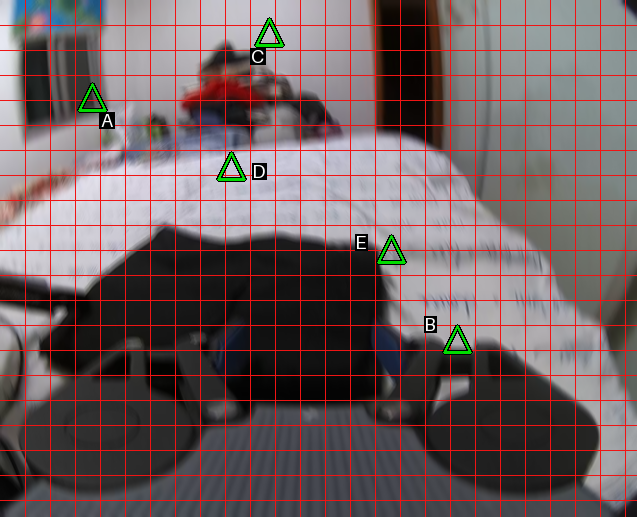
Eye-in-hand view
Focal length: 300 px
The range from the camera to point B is 181 mm.
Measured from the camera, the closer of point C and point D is point D.
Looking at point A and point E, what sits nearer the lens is point E.
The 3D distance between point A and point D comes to 2782 mm.
